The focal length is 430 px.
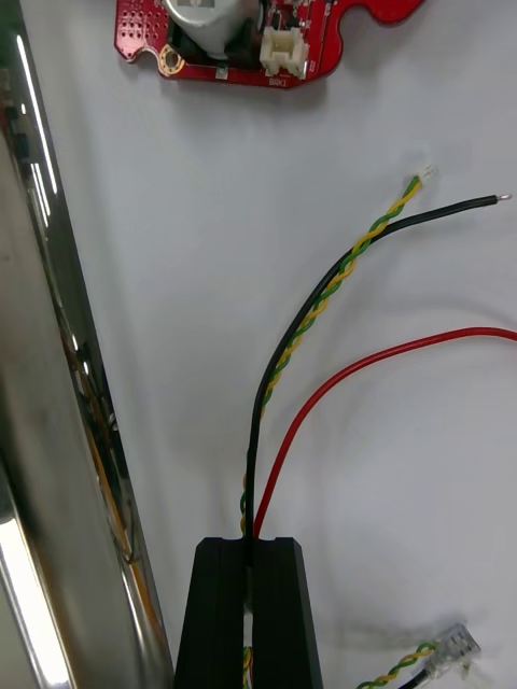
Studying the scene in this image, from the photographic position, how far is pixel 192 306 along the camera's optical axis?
11.2cm

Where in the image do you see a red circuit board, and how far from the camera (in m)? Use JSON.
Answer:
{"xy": [260, 31], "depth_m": 0.081}

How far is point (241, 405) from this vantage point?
118 millimetres

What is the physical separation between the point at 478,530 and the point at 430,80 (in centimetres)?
11.9

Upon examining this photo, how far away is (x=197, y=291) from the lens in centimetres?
11.1

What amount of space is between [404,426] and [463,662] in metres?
0.085

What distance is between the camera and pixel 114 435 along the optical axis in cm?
12.2

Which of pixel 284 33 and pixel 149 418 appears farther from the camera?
pixel 149 418

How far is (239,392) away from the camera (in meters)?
0.117

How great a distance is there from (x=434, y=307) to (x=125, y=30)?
9.6 cm

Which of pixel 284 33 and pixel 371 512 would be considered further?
pixel 371 512

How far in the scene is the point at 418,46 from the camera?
92mm

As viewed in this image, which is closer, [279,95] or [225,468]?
[279,95]

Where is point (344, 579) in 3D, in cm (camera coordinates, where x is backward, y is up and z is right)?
(-13.0, -7.3, 2.9)

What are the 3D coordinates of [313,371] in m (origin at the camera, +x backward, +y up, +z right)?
(-0.114, -0.007, 0.017)

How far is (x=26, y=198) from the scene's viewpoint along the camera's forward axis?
100 millimetres

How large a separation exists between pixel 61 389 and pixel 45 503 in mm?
30

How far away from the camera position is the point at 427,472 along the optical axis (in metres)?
0.119
